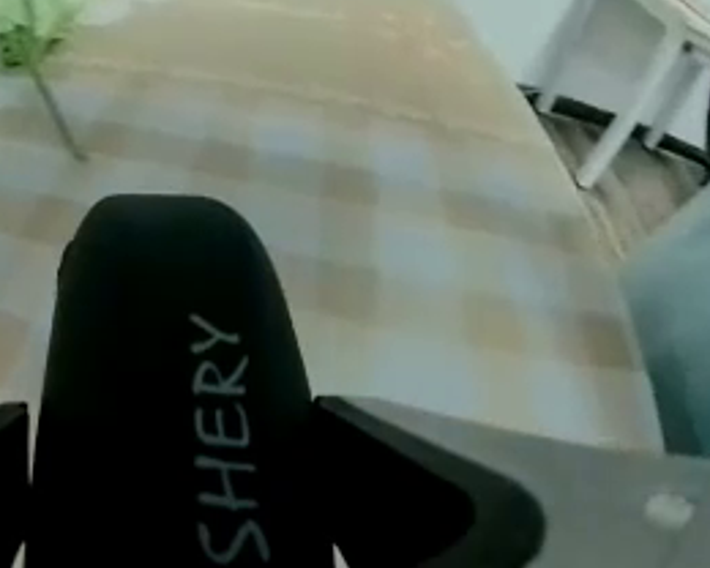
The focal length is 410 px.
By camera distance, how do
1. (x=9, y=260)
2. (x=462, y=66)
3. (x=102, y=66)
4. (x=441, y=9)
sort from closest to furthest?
(x=9, y=260) → (x=102, y=66) → (x=462, y=66) → (x=441, y=9)

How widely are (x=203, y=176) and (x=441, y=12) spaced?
1.320ft

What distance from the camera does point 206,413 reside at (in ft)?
0.304

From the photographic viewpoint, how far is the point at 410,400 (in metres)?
0.179

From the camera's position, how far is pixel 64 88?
0.214 metres

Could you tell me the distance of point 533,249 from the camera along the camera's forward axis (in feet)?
0.833

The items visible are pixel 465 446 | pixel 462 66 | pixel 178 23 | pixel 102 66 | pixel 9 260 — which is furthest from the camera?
pixel 462 66

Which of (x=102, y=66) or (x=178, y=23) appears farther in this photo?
(x=178, y=23)

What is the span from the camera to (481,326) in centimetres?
21.1

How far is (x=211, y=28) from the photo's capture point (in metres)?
0.306

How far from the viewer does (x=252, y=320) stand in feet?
0.355

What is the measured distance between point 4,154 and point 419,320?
0.243m

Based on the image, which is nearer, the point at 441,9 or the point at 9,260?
the point at 9,260

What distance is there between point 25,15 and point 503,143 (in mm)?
370

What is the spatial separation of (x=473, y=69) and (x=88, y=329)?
0.397 meters

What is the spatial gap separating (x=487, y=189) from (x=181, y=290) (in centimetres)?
22.1

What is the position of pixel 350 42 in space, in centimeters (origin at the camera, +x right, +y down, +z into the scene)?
(1.0, -21.3, 34.7)

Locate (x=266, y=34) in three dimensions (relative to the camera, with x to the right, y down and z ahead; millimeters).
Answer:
(-63, -219, 322)

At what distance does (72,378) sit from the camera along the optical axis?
0.087m

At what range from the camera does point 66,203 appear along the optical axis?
16.9cm

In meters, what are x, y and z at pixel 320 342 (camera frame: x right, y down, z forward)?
(-0.013, 0.024, 0.179)

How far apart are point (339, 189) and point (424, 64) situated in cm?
19.9

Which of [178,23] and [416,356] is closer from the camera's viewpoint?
[416,356]
